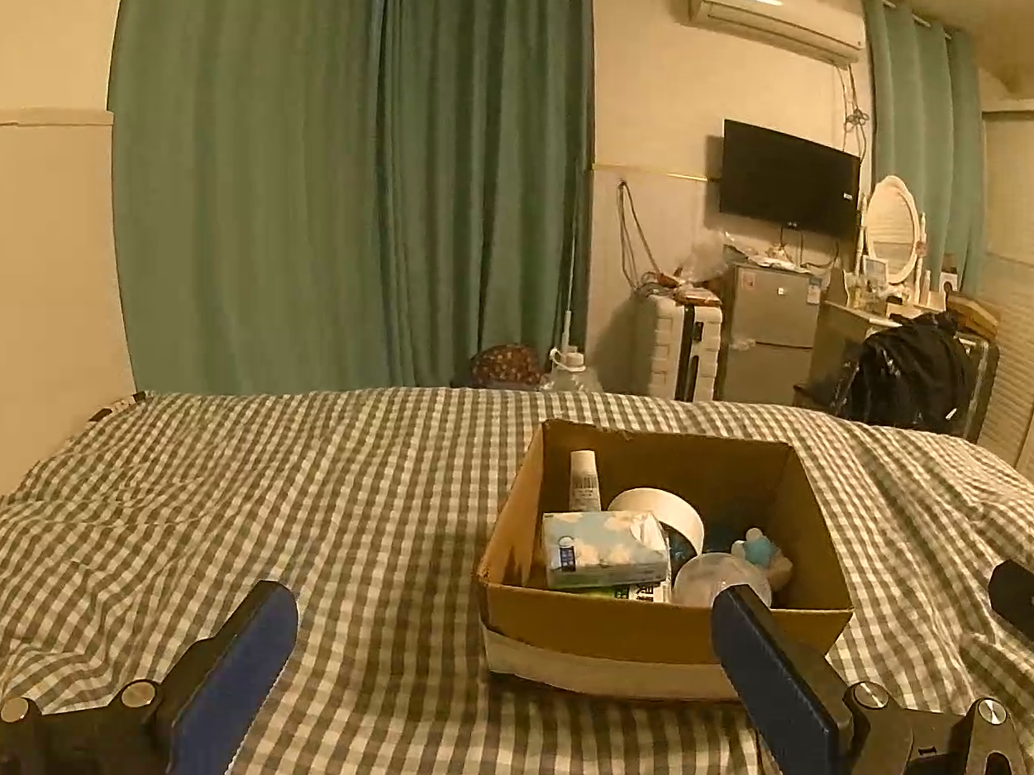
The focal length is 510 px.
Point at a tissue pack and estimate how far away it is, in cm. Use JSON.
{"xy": [605, 549], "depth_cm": 28.9}
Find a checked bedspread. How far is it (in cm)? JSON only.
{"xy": [357, 539], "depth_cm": 44.5}
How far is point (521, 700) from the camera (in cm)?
30.7
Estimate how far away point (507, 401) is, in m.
0.658
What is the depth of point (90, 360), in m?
0.573
